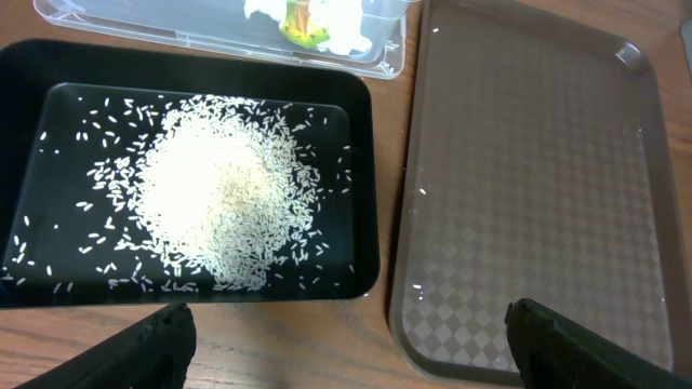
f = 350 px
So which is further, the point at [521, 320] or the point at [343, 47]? point at [343, 47]
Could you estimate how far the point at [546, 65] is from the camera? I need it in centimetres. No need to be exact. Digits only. 41
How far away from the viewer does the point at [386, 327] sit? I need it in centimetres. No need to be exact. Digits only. 29
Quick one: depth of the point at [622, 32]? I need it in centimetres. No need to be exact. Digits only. 45
